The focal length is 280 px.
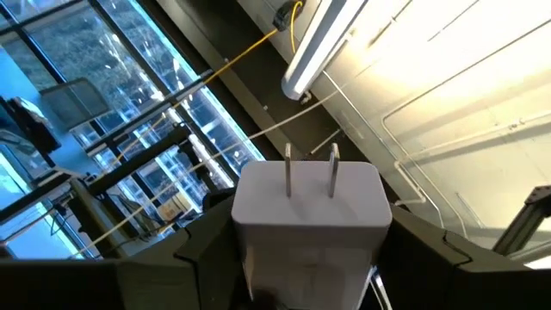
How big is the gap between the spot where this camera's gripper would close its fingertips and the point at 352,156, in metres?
3.56

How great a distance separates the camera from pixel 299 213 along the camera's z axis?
0.08 m

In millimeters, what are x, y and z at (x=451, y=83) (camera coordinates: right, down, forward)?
(1373, -591, 2187)

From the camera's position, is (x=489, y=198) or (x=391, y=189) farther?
(x=391, y=189)

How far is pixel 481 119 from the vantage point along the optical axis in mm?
2182

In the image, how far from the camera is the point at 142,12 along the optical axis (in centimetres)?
327.8

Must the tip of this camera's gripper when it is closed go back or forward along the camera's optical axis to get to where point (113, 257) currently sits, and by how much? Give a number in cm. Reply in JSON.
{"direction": "forward", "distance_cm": 69.8}

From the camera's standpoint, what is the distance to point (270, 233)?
0.08 metres

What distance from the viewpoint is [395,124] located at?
9.470 ft

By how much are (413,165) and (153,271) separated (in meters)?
3.38

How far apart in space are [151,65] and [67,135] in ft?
4.92

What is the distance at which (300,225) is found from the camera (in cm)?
7.7

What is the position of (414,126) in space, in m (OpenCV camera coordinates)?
(1.338, -0.310, 2.721)

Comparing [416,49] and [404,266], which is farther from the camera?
[416,49]

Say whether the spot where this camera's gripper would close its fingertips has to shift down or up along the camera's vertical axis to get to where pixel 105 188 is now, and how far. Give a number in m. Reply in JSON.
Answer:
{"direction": "down", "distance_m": 0.086}

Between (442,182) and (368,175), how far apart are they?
327.4cm

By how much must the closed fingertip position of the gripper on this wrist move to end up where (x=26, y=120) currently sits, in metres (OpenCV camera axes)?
(-1.360, -0.216, 1.368)

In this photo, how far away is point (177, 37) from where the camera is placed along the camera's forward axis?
10.641 feet

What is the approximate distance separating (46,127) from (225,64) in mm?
2015

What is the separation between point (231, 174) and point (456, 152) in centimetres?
233.1

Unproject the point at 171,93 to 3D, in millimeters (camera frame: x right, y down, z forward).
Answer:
(-1237, -748, 3228)

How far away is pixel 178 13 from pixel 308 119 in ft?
6.35

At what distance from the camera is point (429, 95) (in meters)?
2.39

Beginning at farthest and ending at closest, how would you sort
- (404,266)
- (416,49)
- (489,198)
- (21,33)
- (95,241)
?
(21,33)
(489,198)
(416,49)
(95,241)
(404,266)

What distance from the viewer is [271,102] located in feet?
10.93

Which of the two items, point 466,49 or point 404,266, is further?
point 466,49

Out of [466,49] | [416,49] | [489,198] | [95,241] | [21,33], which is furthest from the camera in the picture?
[21,33]
